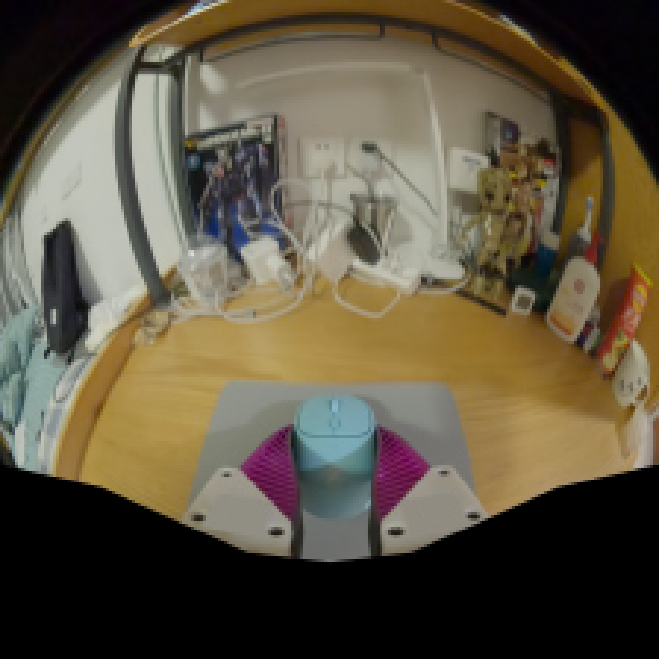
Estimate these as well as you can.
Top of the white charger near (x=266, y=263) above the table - 0.062 m.
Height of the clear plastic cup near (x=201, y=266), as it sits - 0.098 m.
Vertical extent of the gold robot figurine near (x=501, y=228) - 0.219 m.
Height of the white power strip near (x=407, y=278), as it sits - 0.043 m.
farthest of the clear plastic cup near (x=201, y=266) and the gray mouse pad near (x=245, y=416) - The clear plastic cup.
